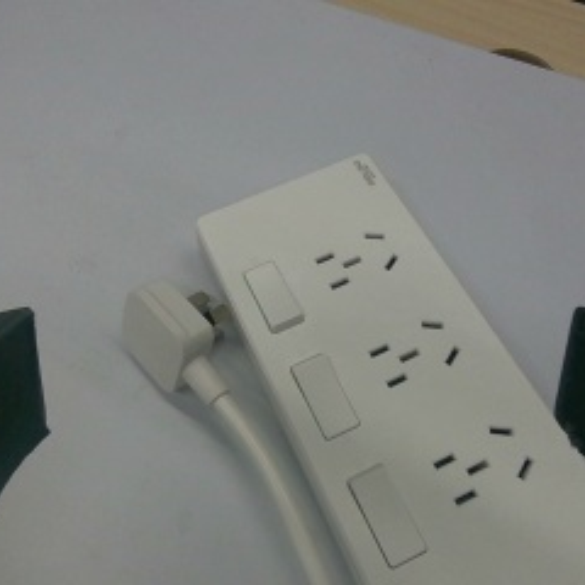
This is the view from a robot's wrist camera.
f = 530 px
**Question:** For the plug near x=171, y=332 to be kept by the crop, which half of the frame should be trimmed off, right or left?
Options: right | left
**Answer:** right

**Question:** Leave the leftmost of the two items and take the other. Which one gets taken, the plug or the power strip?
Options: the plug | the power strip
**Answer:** the power strip

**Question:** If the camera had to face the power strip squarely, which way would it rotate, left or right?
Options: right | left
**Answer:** right

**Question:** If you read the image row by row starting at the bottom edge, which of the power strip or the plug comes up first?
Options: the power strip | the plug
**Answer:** the power strip

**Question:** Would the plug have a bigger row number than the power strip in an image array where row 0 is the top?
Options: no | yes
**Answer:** no

